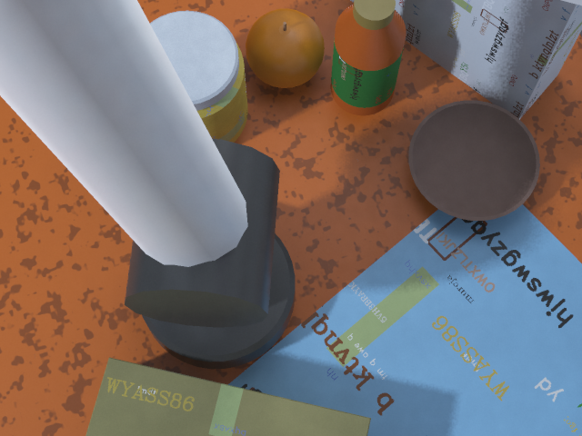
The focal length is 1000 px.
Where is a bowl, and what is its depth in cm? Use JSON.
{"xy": [474, 160], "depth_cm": 81.6}
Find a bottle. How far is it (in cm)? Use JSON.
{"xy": [366, 55], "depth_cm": 74.5}
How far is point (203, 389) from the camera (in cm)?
69.9
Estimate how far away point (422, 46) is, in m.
0.85
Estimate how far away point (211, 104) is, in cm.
74.0
